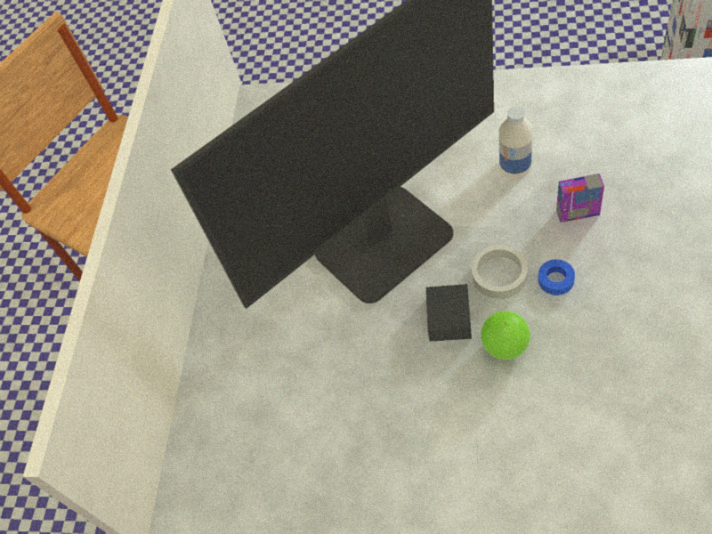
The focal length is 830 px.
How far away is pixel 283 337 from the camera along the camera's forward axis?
1448 millimetres

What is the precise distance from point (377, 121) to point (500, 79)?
1.715ft

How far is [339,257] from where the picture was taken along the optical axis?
4.951 ft

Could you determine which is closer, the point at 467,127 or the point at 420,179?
the point at 467,127

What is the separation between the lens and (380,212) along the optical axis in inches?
57.44

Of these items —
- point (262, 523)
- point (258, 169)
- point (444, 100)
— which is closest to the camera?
point (258, 169)

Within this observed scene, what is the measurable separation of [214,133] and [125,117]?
97.5 centimetres

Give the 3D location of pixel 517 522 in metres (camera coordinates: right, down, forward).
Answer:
(0.238, 0.376, 1.218)

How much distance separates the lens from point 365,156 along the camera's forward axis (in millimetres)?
1309

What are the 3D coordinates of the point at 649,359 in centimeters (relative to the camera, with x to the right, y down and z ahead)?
(46.9, 14.7, 132.4)

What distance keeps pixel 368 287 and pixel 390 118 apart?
319 millimetres

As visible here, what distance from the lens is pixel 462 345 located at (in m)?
1.39

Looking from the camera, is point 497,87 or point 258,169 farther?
point 497,87

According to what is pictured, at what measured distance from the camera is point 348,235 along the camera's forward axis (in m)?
1.53

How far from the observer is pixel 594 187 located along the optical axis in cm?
141.4

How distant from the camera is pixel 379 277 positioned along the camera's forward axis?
1.47 meters

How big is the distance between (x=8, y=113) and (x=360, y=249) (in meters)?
1.19
